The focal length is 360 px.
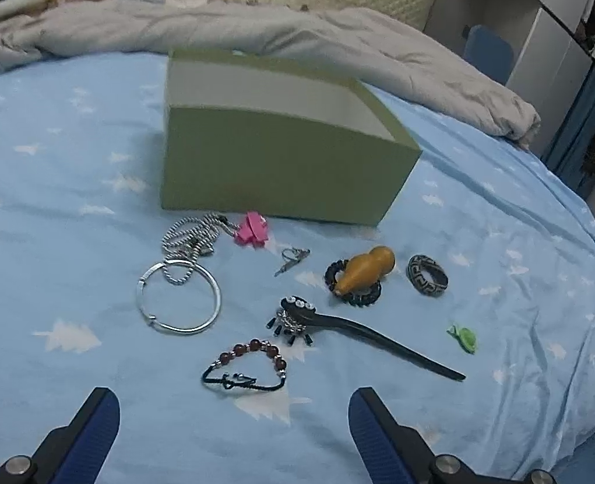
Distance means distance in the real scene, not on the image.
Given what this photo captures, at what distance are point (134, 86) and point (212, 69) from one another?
212 millimetres

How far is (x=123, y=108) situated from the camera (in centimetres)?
45.6

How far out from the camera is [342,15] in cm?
127.2

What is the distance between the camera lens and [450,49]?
6.373 ft

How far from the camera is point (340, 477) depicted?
19.8cm

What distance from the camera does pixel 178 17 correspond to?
67.3 centimetres

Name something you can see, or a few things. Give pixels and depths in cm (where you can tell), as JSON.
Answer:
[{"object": "open green box", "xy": [288, 160], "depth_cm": 31.9}, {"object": "beaded bracelet", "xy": [247, 367]}, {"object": "patterned bangle", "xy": [428, 273]}, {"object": "silver bangle", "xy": [180, 300]}, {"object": "chain", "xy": [192, 238]}, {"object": "grey quilt", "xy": [242, 31], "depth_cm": 71.7}]

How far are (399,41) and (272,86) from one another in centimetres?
99.7

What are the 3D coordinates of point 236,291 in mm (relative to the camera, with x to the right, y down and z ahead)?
(-48, 39, 281)

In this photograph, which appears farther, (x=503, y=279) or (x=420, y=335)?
(x=503, y=279)

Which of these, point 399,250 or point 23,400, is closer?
point 23,400

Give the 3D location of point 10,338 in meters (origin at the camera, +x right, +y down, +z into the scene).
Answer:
(-0.199, 0.062, 0.185)

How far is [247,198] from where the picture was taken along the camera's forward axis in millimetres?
338

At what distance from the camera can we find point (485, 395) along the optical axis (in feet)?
0.912

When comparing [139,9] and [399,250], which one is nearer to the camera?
[399,250]

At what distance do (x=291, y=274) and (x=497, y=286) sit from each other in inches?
11.13

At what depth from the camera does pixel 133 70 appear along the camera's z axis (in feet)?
1.870

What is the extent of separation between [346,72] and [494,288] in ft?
2.071
